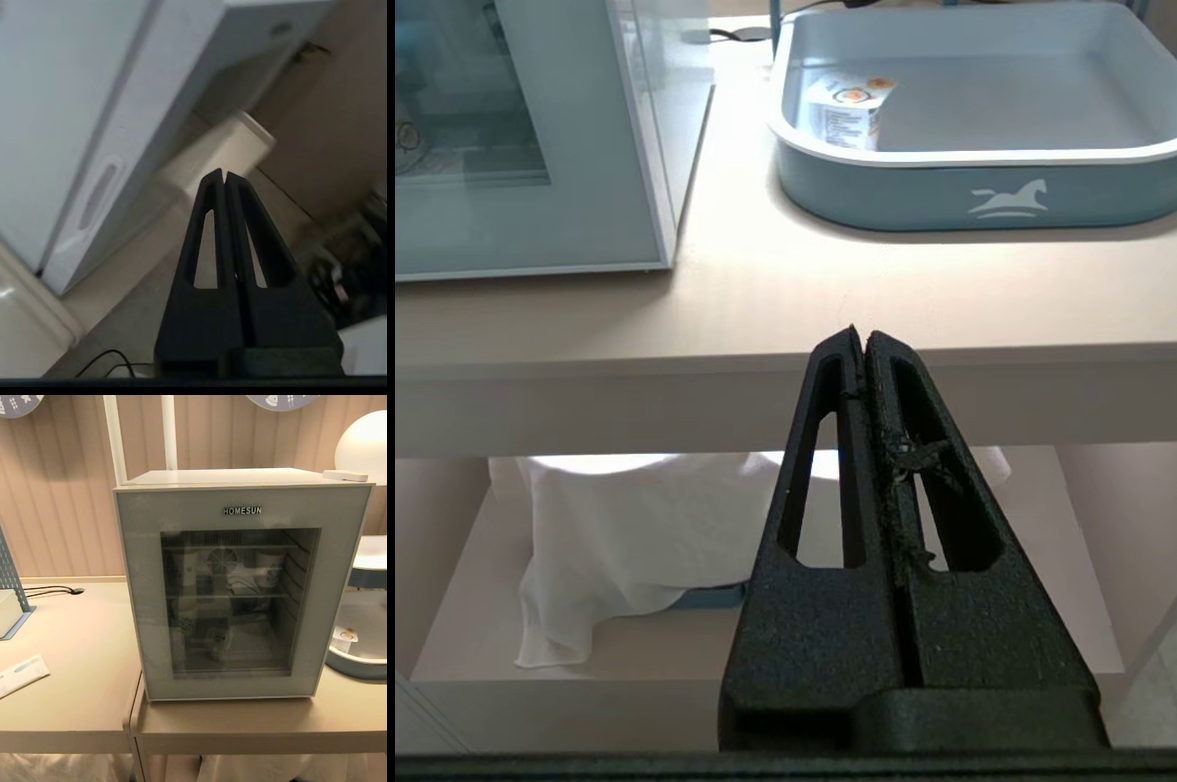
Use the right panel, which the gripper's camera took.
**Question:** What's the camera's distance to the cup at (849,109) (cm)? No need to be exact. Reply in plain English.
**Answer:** Relative to the camera, the cup at (849,109) sits at a depth of 53 centimetres.

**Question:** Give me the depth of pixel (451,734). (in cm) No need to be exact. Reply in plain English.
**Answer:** The camera is separated from pixel (451,734) by 91 centimetres.

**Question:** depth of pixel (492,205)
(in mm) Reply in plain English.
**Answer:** Seen from the camera, pixel (492,205) lies at a depth of 444 millimetres.

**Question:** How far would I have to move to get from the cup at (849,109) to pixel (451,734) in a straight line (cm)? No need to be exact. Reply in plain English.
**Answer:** The Euclidean distance from the cup at (849,109) to pixel (451,734) measures 89 centimetres.

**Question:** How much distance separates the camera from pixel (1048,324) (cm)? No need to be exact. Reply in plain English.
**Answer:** In camera coordinates, pixel (1048,324) has a depth of 43 centimetres.

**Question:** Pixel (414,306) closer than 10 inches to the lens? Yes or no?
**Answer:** no

